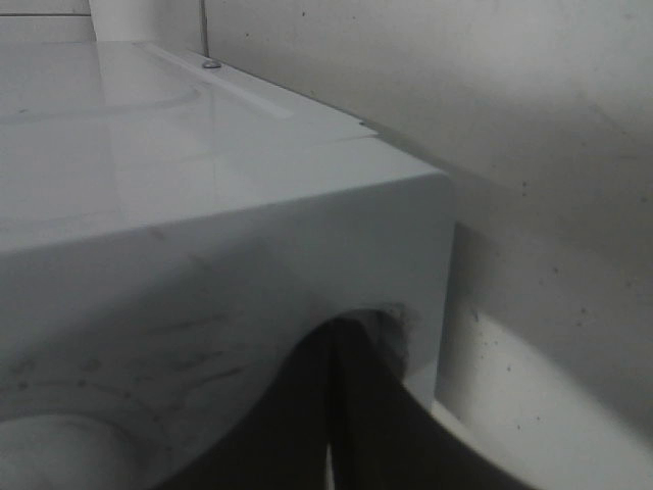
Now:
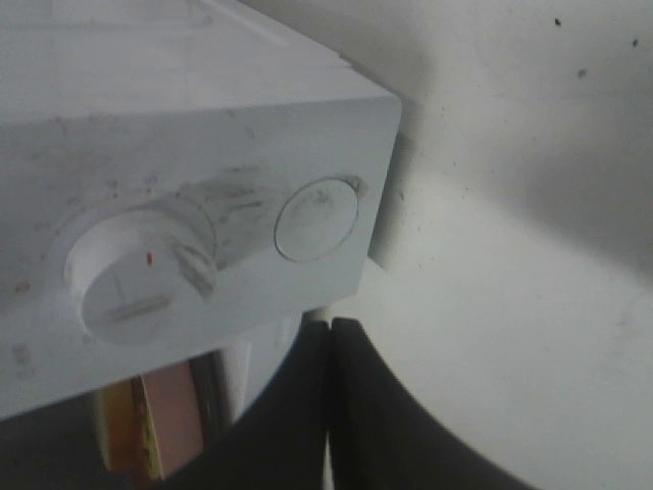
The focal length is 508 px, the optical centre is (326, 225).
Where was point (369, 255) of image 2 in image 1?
[437, 397]
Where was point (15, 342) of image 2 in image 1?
out of view
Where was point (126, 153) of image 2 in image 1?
out of view
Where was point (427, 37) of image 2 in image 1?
[484, 84]
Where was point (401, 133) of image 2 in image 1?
[462, 225]
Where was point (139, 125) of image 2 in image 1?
out of view
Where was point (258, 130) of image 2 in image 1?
[215, 256]
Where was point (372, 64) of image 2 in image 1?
[411, 133]
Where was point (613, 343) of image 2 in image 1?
out of view
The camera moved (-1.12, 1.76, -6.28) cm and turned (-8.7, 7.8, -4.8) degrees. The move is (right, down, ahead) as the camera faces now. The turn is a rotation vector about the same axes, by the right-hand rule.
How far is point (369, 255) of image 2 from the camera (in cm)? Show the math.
Match in image 1: (437, 397)
Lens distortion: small
Corrected for the turn = (437, 397) rotated by (8.7, -7.8, 4.8) degrees = (353, 318)
Parallax in y = 318 - 255 = 63 px
Pixels from centre = 318 - 225 = 93 px
Depth = (focal length * move down - pixels from centre * move ahead) / parallax = (508 * 1.76 - 93 * (-6.28)) / 63 = (894.08 - (-584.04)) / 63 = 1478.12 / 63 = 23.5 cm
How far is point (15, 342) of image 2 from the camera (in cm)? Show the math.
Match in image 1: out of view, so can't triangulate
Depth by eye ≈ 14.0 cm
